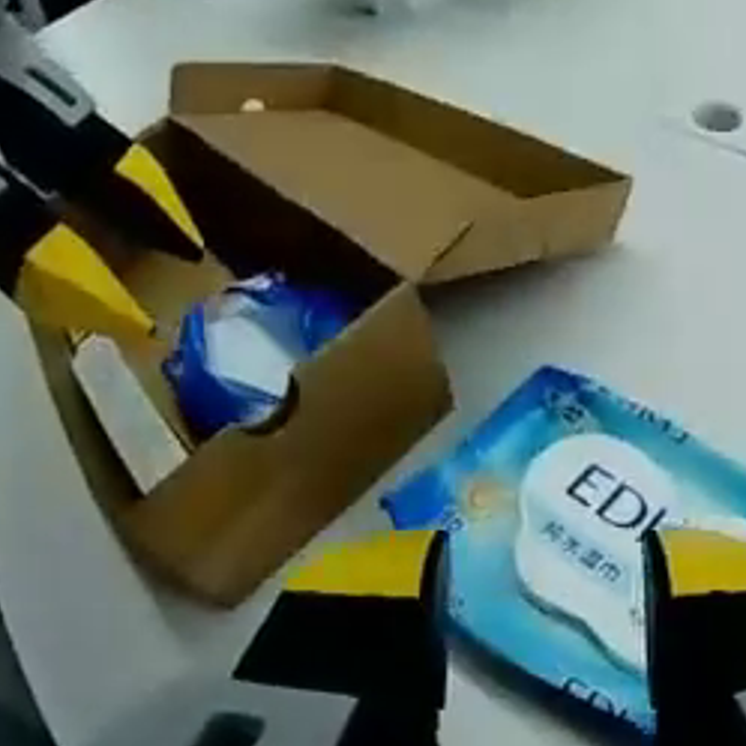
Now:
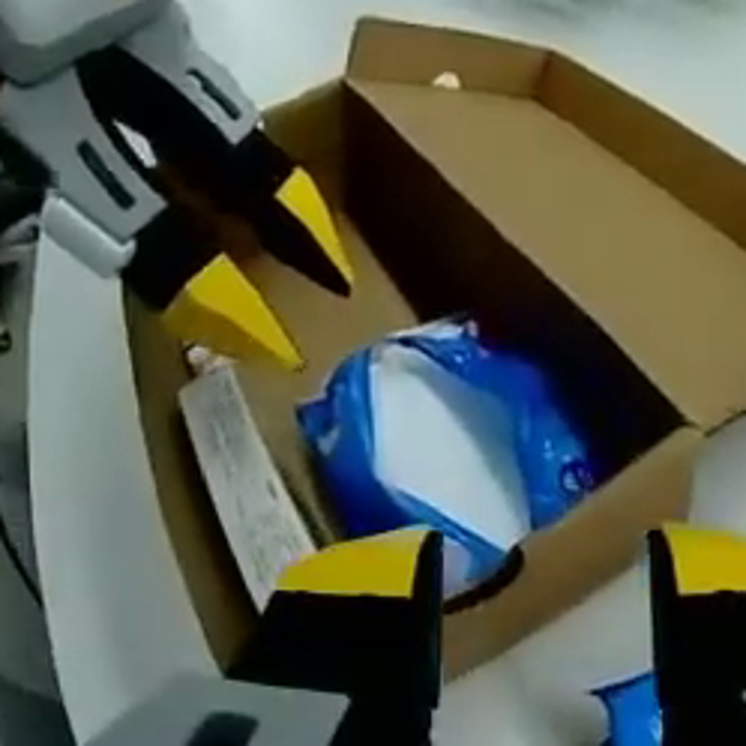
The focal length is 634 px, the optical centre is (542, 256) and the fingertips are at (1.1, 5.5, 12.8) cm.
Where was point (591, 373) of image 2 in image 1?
[353, 275]
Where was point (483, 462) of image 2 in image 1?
[286, 354]
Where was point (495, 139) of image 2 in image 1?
[289, 140]
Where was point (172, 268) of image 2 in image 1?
[15, 243]
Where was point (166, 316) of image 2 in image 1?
[19, 292]
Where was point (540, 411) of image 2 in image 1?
[324, 314]
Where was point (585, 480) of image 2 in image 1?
[339, 330]
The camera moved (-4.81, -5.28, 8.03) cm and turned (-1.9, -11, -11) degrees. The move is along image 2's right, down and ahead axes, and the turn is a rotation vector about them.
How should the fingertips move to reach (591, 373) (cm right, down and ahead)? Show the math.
In image 1: (353, 275)
Lens distortion: small
With the camera's turn undone = (353, 275) rotated by (1.9, 11, 11) degrees = (481, 230)
Shift in y = 230 - 373 = -143 px
Pixels from centre = 230 - 256 = -26 px
Depth = (focal length × move down - pixels from centre × move ahead) / shift = (634 × (-5.28) - (-26) × 8.03) / (-143) = (-3347.52 - (-208.78)) / (-143) = -3138.74 / (-143) = 21.9 cm
Right of the camera = (x - centre x) × depth / focal length = (591 - 542) × 21.9 / 634 = 1.7 cm
Down from the camera = (y - centre y) × depth / focal length = (373 - 256) × 21.9 / 634 = 4.0 cm
Offset = (right, down, depth) - fingertips = (1.7, 4.0, 21.9) - (1.1, 5.5, 12.8) = (0.6, -1.5, 9.1) cm
Between the fingers? no
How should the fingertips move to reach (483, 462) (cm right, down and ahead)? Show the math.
In image 1: (286, 354)
Lens distortion: noticeable, but triangulation still works here
With the camera's turn undone = (286, 354) rotated by (1.9, 11, 11) degrees = (408, 291)
Shift in y = 291 - 462 = -171 px
Pixels from centre = 291 - 256 = 35 px
Depth = (focal length × move down - pixels from centre × move ahead) / shift = (634 × (-5.28) - 35 × 8.03) / (-171) = (-3347.52 - 281.05) / (-171) = -3628.57 / (-171) = 21.2 cm
Right of the camera ≈ -2.0 cm
Down from the camera ≈ 7.2 cm
Offset = (right, down, depth) - fingertips = (-2.0, 7.2, 21.2) - (1.1, 5.5, 12.8) = (-3.1, 1.7, 8.4) cm
Between the fingers? no
